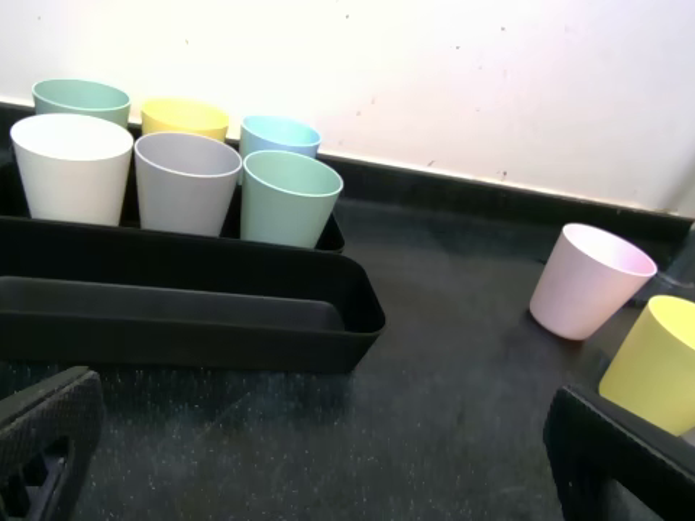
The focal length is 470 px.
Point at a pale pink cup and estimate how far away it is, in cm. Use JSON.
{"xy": [592, 280], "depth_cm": 37.5}
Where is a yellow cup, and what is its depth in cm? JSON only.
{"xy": [685, 361], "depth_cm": 29.4}
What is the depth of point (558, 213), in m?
0.604
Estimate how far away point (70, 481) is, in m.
0.087
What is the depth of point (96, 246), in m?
0.312
